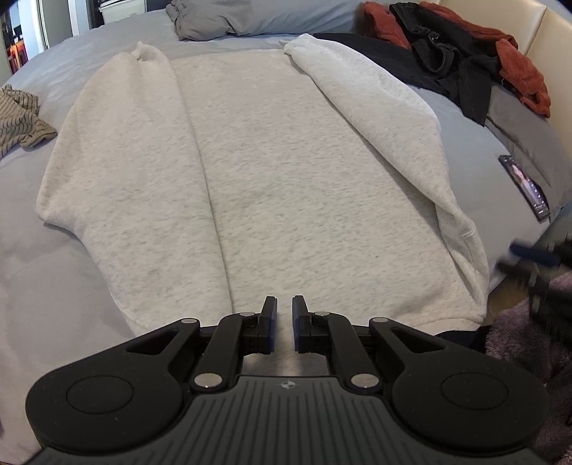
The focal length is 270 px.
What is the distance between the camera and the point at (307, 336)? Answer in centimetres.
9.8 cm
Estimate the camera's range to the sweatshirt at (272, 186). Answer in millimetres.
253 mm
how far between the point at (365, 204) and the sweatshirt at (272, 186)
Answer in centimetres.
9.6 cm
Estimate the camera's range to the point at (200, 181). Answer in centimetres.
23.1 cm
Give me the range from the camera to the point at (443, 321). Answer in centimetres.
19.3 cm
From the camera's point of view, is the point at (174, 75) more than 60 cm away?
no
